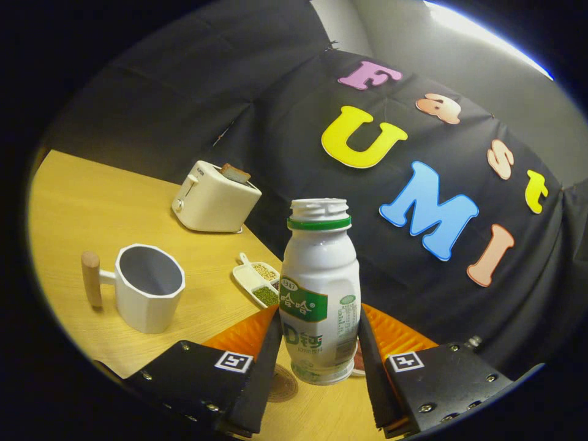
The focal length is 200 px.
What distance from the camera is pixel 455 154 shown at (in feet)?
2.049

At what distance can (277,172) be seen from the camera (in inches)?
37.41

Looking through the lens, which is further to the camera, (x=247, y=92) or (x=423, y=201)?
(x=247, y=92)

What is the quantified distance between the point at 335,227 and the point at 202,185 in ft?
1.711

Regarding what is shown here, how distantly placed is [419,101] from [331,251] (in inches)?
44.51

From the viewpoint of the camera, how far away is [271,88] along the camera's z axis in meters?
1.115

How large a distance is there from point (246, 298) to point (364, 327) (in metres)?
0.341

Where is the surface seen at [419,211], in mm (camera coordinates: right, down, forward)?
(479, -44, 668)

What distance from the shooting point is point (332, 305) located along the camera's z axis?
0.096 metres

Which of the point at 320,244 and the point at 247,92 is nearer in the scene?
the point at 320,244

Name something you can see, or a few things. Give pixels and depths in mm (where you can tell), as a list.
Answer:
- small white divided dish (257,282): 445 mm
- slanting wooden table (79,202)
- white faceted cup (148,294)
- cream toaster (214,199): 557 mm
- round brown coaster (285,384)
- white juice bottle (318,294): 96 mm

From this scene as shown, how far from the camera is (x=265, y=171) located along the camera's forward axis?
3.228 feet

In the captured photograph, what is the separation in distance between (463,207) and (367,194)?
1.378ft

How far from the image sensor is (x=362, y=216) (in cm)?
75.3

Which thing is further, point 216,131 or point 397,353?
point 216,131

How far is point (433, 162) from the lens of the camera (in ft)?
2.178

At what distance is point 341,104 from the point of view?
2.891 ft

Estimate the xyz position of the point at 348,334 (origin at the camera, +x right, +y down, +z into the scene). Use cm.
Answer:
(3.1, 8.0, 10.2)
